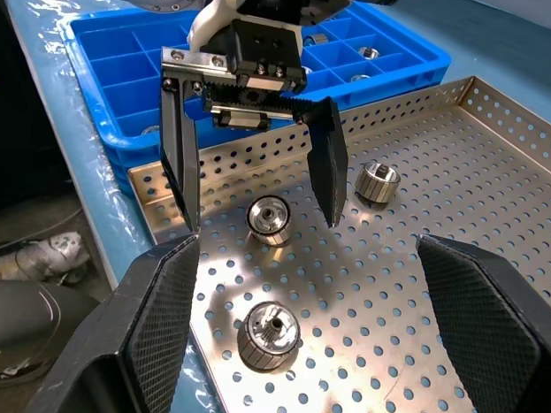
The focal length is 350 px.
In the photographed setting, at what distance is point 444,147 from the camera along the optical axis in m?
0.38

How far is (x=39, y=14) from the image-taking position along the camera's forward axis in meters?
0.49

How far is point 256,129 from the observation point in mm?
222

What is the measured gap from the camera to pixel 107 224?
0.28 metres

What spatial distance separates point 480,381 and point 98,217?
28.0 centimetres

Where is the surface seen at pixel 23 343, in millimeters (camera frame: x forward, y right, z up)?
(390, -289, -157)

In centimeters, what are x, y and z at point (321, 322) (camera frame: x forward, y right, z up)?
(24.1, 3.2, -8.0)

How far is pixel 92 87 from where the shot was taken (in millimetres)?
293

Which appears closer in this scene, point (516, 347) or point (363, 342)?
point (516, 347)

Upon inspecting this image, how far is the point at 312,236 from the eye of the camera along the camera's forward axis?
28.5 cm

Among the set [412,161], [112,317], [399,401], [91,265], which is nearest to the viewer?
[112,317]

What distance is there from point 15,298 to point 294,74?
0.41 metres

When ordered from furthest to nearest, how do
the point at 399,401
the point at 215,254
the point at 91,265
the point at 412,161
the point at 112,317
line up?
the point at 91,265 > the point at 412,161 > the point at 215,254 > the point at 399,401 > the point at 112,317

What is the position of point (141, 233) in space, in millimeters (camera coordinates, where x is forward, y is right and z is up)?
(272, -105, -21)

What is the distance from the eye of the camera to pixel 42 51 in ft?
1.41

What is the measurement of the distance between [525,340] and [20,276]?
3.739 ft

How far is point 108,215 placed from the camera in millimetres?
280

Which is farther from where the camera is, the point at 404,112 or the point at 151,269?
the point at 404,112

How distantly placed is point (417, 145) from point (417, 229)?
4.65 inches

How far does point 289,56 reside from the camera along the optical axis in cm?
18.4

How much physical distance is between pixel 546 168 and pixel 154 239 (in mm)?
394

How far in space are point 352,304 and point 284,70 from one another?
0.17 meters
